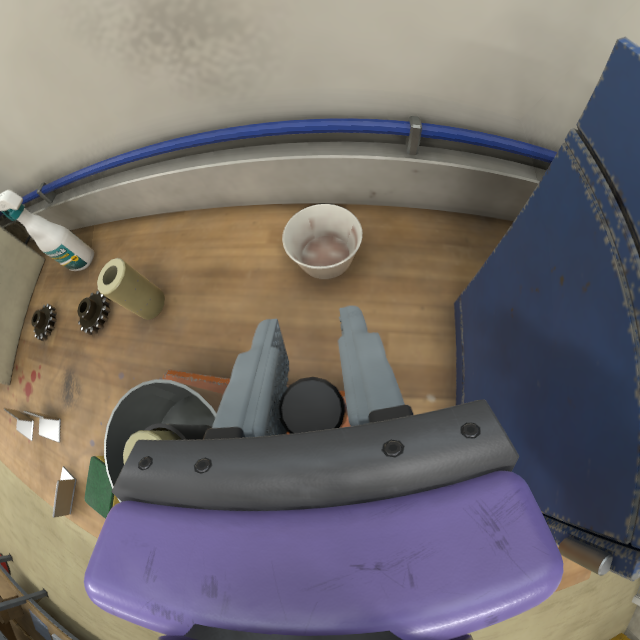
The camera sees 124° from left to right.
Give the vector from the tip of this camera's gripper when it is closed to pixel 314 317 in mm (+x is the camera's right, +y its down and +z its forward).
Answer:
(-4, -12, 266)

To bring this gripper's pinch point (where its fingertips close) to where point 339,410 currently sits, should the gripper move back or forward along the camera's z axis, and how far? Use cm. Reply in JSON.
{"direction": "back", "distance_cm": 5.4}

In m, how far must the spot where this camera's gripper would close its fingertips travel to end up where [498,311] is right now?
0.205

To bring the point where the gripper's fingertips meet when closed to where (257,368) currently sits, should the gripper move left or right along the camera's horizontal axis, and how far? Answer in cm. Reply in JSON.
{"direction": "left", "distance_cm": 2.0}

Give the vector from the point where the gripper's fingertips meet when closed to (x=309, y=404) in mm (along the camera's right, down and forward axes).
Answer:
(0, 21, -52)

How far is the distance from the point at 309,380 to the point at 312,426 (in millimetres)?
16

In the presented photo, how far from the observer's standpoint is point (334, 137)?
0.386 m

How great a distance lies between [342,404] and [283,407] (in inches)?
0.82

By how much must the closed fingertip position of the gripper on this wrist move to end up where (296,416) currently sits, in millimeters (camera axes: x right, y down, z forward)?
(-5, 25, -53)

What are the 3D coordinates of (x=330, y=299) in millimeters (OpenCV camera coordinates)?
(15, -30, 426)

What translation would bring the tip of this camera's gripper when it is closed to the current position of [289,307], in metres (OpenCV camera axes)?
(-0.041, -0.027, 0.275)

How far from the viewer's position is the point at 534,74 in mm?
207

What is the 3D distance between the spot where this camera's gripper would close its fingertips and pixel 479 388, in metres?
0.231

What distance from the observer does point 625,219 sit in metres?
0.088

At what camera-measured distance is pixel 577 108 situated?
0.221 m

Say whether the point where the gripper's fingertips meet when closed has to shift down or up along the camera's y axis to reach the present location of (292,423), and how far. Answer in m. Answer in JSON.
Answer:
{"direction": "down", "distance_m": 0.028}

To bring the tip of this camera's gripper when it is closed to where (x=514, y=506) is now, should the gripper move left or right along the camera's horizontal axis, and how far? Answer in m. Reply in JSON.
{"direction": "right", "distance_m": 0.038}

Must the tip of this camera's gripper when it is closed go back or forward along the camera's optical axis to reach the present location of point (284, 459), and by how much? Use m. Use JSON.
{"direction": "back", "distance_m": 0.094}

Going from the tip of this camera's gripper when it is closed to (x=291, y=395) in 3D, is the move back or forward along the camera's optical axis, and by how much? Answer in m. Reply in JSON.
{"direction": "back", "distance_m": 0.051}
